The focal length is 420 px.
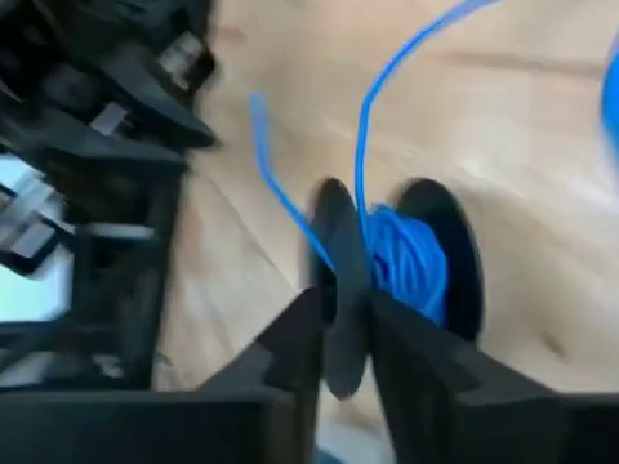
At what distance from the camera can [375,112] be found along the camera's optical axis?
18.7cm

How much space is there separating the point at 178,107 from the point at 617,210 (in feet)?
0.62

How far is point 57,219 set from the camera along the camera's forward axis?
23.3 centimetres

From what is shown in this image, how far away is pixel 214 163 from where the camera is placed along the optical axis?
400 mm

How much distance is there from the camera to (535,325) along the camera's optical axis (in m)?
0.12

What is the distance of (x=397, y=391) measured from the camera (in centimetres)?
7.7

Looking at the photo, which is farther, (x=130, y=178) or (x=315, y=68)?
(x=315, y=68)

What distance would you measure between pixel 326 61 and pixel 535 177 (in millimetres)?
144

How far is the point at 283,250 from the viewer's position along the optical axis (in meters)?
0.26

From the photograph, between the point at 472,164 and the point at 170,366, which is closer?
the point at 472,164

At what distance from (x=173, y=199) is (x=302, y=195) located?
323mm

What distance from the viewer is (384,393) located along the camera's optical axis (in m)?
0.09

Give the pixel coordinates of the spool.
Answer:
[337, 279]

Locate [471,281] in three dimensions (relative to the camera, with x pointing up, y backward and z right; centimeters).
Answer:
(-1.5, -12.8, 5.0)

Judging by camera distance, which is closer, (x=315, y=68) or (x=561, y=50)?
(x=561, y=50)

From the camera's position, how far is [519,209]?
124mm

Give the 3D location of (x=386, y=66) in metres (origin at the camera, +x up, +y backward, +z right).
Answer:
(0.073, -0.183, 0.034)

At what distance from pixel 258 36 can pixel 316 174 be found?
0.16 metres
